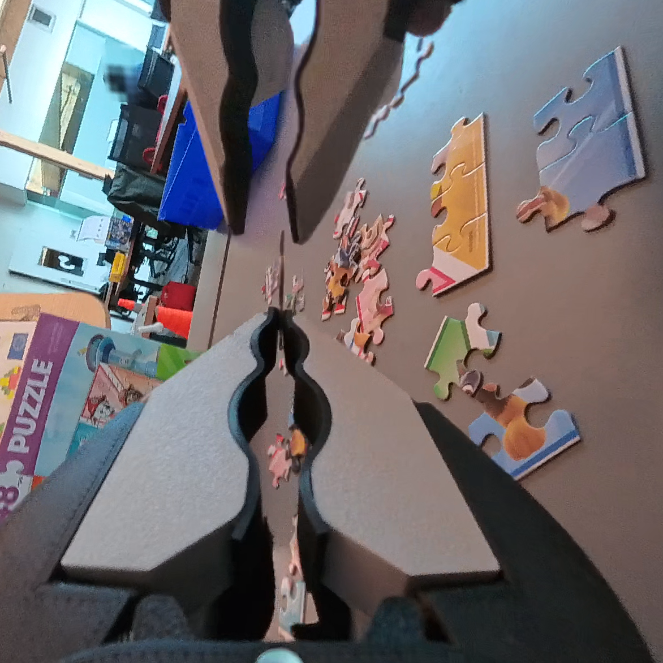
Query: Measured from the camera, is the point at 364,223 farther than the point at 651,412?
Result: Yes
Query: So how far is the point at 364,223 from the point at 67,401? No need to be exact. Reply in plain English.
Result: roughly 28 cm
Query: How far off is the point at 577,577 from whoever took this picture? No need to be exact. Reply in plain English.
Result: It's about 6 cm away.
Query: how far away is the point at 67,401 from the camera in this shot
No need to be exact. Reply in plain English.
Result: Depth: 36 cm.
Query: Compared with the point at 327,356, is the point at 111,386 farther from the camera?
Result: Yes
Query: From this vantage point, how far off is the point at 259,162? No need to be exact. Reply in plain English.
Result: The point at 259,162 sits about 67 cm away.
